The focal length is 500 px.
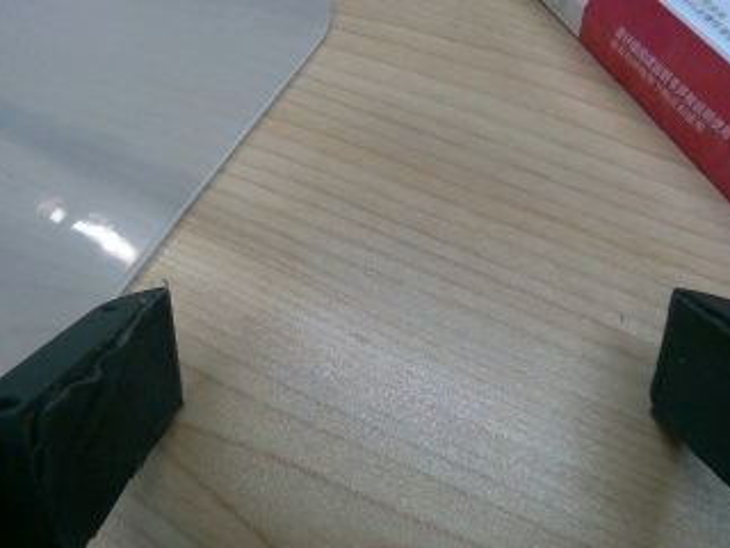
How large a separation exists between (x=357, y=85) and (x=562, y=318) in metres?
0.08

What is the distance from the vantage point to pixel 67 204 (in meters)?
0.12

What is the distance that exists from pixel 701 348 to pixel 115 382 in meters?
0.09

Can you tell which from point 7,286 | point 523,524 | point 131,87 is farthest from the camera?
point 131,87

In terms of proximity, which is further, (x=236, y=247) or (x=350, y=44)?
(x=350, y=44)

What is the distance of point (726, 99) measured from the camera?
108 mm

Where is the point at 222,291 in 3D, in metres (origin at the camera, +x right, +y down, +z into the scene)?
(-0.031, 0.004, 0.107)

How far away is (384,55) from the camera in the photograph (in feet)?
0.46

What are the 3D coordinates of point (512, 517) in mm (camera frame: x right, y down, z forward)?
(26, 43, 86)

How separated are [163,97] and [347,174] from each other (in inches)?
2.19

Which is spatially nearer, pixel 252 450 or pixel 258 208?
pixel 252 450

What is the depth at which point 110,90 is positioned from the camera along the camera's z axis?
133 millimetres

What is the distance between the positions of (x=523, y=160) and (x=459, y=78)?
32mm

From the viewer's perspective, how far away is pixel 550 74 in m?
0.14

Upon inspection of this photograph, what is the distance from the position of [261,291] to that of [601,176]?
0.09m

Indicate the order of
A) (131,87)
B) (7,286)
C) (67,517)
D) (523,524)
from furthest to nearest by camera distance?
(131,87), (7,286), (523,524), (67,517)

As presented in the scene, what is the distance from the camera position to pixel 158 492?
89mm

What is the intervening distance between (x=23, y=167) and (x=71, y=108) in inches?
0.81

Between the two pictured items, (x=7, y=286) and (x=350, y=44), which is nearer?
(x=7, y=286)

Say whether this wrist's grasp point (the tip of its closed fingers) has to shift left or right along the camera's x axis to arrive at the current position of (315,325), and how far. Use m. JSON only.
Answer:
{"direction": "left", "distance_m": 0.020}

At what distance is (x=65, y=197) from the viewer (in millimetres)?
118

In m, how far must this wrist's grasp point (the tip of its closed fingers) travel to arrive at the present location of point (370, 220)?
0.02

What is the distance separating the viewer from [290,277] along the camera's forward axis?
0.354ft

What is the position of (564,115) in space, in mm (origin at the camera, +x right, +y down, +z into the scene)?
(52, -42, 129)

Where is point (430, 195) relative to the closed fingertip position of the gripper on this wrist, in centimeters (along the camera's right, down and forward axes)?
(0.5, -2.7, 0.5)

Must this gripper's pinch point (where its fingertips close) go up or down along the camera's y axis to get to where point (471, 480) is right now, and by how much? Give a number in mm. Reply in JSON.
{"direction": "down", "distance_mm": 29}

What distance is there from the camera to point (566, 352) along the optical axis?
100 millimetres
